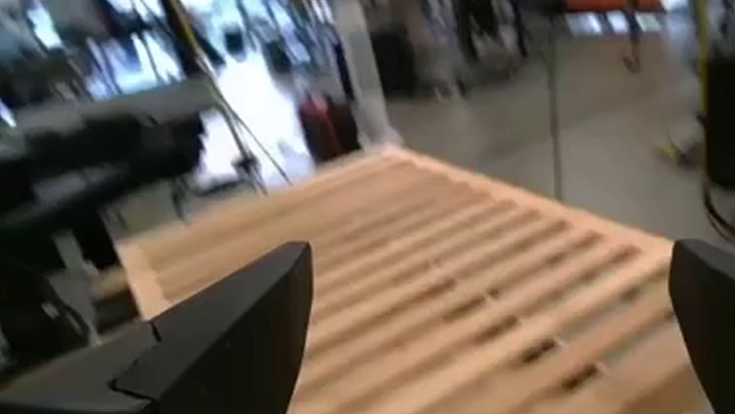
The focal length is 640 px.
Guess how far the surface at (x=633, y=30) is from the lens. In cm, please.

462.6 cm

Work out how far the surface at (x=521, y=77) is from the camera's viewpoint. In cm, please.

490.0 cm

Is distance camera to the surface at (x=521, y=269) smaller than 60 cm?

yep

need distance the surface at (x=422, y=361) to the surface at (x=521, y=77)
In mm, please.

4883 mm

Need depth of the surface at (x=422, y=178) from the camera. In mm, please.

510 mm

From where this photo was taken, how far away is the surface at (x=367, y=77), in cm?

407.3 cm

